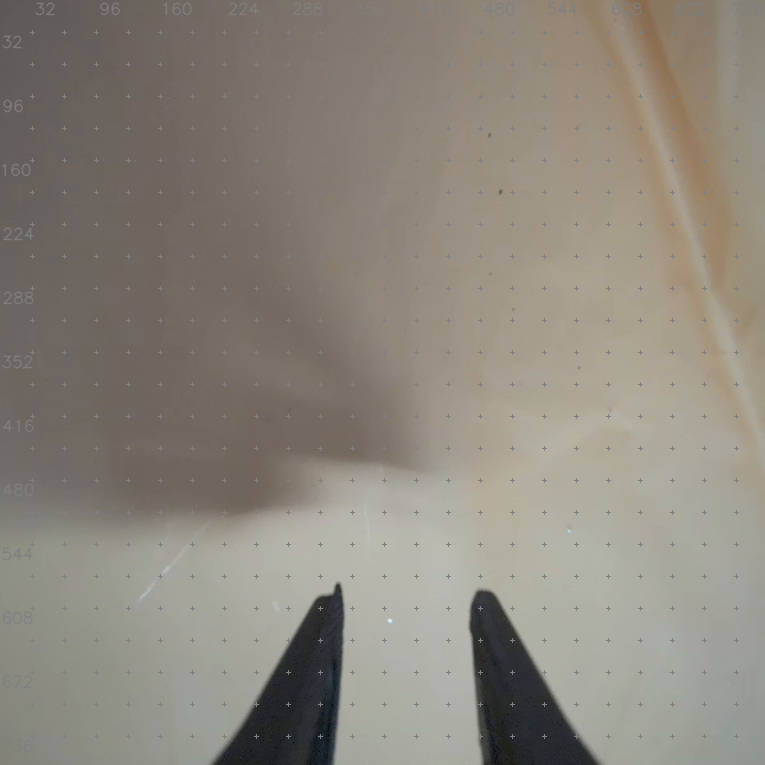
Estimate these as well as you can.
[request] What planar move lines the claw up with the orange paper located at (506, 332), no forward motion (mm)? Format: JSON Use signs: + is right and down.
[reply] {"right_mm": 34, "down_mm": -42}
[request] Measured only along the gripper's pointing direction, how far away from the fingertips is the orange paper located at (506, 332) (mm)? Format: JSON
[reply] {"estimate_mm": 55}
